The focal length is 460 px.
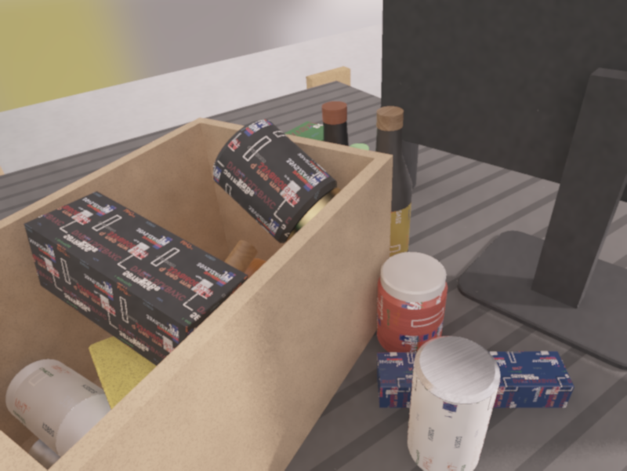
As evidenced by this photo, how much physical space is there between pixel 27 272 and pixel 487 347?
1.595ft

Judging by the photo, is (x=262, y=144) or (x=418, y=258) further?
(x=418, y=258)

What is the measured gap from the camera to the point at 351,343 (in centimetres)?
50.0

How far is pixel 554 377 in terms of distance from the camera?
1.484 ft

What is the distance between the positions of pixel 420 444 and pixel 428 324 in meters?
0.126

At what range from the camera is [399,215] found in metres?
0.571

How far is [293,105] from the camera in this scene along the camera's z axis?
1206 mm

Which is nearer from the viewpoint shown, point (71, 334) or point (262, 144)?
point (262, 144)

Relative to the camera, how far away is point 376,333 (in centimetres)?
56.1

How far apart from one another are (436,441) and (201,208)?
1.283 ft

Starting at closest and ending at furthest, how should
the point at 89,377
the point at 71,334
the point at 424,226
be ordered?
the point at 71,334, the point at 89,377, the point at 424,226

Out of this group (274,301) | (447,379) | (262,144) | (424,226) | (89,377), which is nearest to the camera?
(274,301)

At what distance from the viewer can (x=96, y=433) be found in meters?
0.233

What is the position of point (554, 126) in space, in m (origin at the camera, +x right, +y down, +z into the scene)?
(0.260, -0.117, 0.500)

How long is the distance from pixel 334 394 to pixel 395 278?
0.141 m

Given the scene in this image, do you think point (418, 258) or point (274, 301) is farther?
point (418, 258)

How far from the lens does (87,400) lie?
38.3 centimetres

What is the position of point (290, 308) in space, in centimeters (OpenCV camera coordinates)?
(-1.8, 5.7, 35.8)

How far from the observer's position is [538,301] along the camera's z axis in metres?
0.571

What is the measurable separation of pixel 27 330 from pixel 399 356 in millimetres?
368

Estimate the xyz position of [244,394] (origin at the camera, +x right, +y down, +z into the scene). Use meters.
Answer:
(-0.049, 0.114, 0.333)

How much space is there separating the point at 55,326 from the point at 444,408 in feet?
1.249

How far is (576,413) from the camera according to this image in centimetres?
46.0
